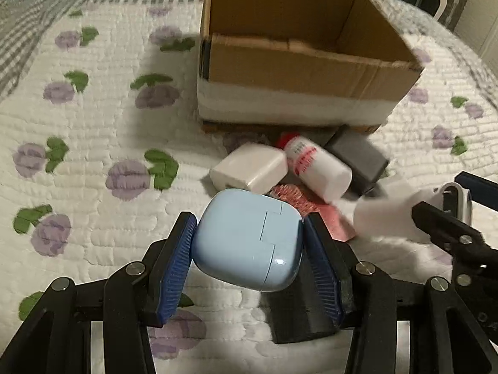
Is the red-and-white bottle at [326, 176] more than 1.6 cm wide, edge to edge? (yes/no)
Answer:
Yes
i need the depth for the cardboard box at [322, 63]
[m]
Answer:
0.195 m
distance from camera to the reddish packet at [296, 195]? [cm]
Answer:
21.6 cm
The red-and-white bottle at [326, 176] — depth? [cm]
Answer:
21.1 cm
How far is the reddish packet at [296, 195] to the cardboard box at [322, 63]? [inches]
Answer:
4.4 in
